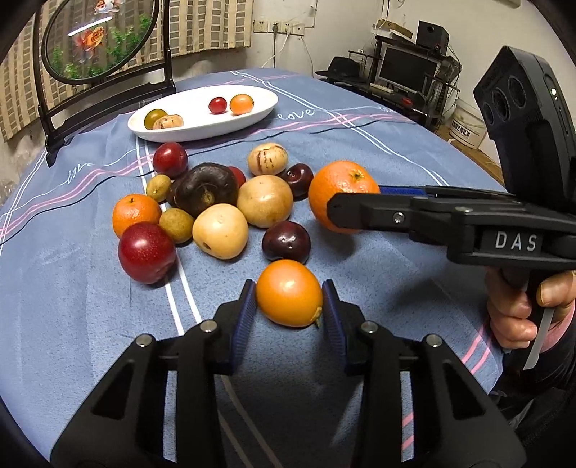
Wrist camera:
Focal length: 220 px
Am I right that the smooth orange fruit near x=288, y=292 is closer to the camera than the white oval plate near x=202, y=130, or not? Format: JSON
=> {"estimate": true}
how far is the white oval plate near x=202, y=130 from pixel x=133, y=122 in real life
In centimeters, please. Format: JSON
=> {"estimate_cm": 15.5}
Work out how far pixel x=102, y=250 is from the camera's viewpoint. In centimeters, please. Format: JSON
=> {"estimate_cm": 13.9}
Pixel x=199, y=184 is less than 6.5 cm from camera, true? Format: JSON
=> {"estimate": false}
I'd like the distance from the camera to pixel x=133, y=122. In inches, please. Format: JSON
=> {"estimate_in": 10.3}
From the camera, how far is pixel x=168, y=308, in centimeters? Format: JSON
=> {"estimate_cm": 12.2}
